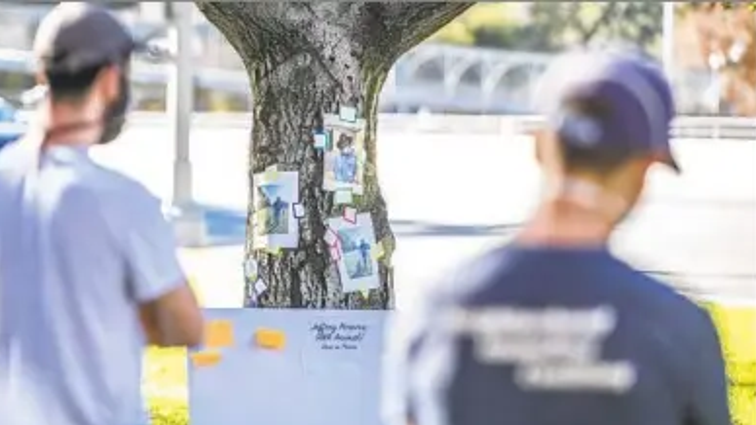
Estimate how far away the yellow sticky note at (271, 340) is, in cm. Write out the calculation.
Endpoints: (254, 338), (285, 338)
True size ≈ 9.5 cm
Apparent size = 285 − 254 = 31 px
Focal length ≈ 3380 px
Distance = focal length × true size ÷ apparent size = 3380 × 9.5 ÷ 31 = 1035.8 cm
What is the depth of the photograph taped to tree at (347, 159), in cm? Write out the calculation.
Endpoints: (336, 113), (334, 191)
True size ≈ 29.5 cm
Apparent size = √((336 − 334)² + (191 − 113)²) = 78 px
Distance = focal length × true size ÷ apparent size = 3380 × 29.5 ÷ 78 = 1278.3 cm
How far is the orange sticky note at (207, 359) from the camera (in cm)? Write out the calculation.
Endpoints: (190, 359), (221, 357)
True size ≈ 9.4 cm
Apparent size = √((221 − 190)² + (359 − 357)²) = 31 px
Distance = focal length × true size ÷ apparent size = 3380 × 9.4 ÷ 31 = 1024.9 cm
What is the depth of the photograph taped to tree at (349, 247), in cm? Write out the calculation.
Endpoints: (351, 213), (364, 292)
True size ≈ 29.8 cm
Apparent size = √((364 − 351)² + (292 − 213)²) = 80 px
Distance = focal length × true size ÷ apparent size = 3380 × 29.8 ÷ 80 = 1259.0 cm
